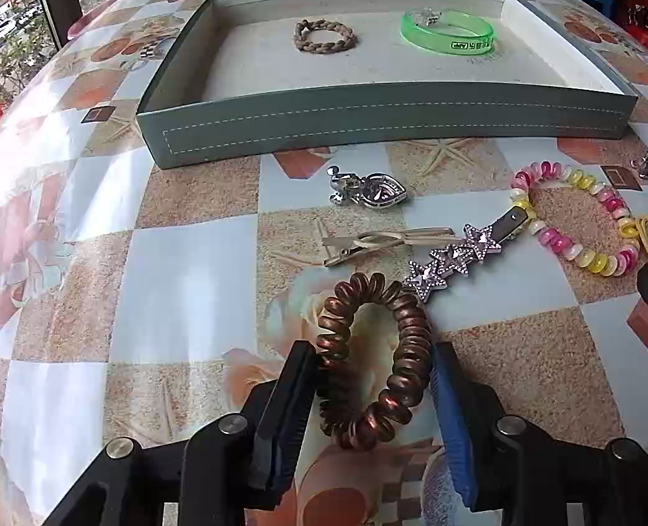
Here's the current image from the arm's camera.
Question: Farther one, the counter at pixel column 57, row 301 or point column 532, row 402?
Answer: the counter at pixel column 57, row 301

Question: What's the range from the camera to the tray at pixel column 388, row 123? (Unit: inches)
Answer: 7 inches

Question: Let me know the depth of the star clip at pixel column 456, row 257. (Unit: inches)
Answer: 6 inches

